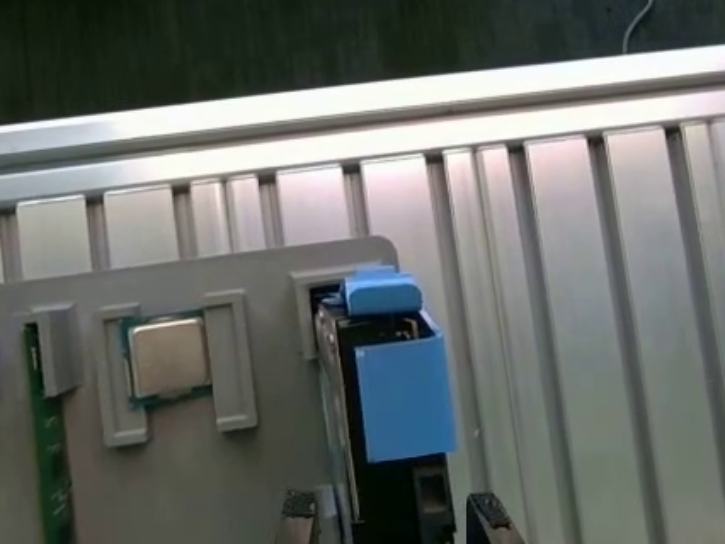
distance from camera to pixel (x=695, y=461)?
It's about 32.4cm away.
How far back from the lens is pixel (x=31, y=434)?
Roughly 29.1cm from the viewpoint.
Please compute the straight-line distance between pixel (x=242, y=449) and pixel (x=443, y=454).
I'd say 16.1cm.
Which is more close to camera, pixel (x=421, y=532) or pixel (x=181, y=439)?
That would be pixel (x=421, y=532).
Between pixel (x=421, y=532) and pixel (x=594, y=293), what's the distance?
Approximately 19.6cm.
Estimate the real-world distance between pixel (x=31, y=434) and pixel (x=695, y=461).
I'd say 30.2cm.
